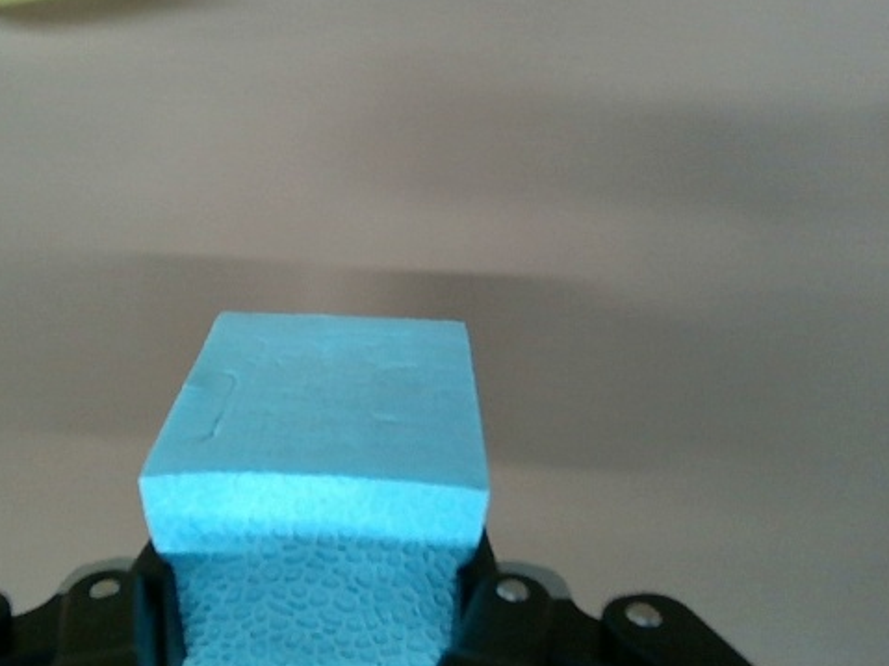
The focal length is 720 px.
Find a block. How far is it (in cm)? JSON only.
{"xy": [314, 492], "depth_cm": 11.6}
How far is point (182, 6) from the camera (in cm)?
22.4
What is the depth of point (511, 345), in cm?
25.6
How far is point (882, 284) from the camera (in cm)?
24.5
